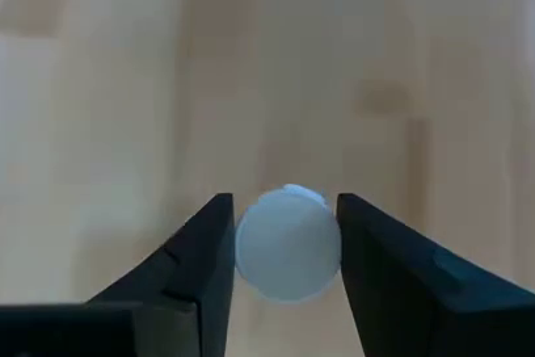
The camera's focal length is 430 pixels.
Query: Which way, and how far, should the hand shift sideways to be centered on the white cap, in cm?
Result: left by 0.3cm
